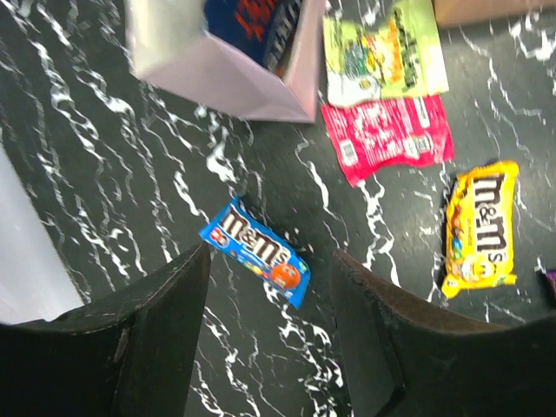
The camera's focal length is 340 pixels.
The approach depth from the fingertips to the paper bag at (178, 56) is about 69 millimeters.
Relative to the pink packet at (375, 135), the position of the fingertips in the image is lower.
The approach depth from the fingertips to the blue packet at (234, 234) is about 126 millimeters.
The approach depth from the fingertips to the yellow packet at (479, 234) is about 98 millimeters.
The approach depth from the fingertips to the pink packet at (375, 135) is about 182 millimeters.
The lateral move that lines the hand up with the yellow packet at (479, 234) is 187 millimeters right.
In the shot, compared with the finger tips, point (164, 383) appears lower.
